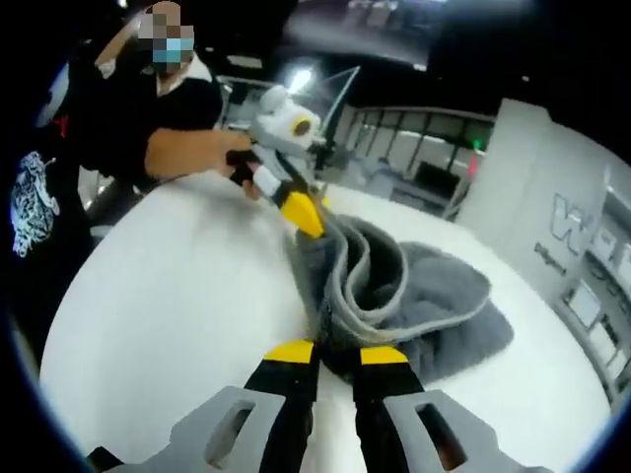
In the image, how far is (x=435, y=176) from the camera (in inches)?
119.59

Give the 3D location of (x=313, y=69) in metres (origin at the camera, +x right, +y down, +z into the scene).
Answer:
(-0.333, -3.910, 3.374)

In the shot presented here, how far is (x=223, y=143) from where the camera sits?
0.25 metres

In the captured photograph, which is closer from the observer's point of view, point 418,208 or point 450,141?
point 418,208

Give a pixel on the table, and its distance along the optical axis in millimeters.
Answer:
[168,296], 134 millimeters

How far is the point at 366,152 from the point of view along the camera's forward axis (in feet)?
17.31

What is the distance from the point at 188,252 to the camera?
7.38 inches

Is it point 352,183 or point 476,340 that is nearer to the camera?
point 476,340

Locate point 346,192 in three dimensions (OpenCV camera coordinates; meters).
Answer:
(0.058, -0.169, 0.639)

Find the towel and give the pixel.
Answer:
(444, 301)

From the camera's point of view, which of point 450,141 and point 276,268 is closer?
point 276,268

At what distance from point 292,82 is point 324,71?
76.6 centimetres

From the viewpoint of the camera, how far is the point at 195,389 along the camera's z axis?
0.283 feet

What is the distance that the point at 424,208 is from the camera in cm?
235.1

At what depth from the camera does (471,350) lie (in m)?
0.16

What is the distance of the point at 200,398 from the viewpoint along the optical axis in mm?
83

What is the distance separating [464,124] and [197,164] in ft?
13.42

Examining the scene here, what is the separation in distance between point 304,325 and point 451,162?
12.863ft

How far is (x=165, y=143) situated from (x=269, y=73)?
4882 mm
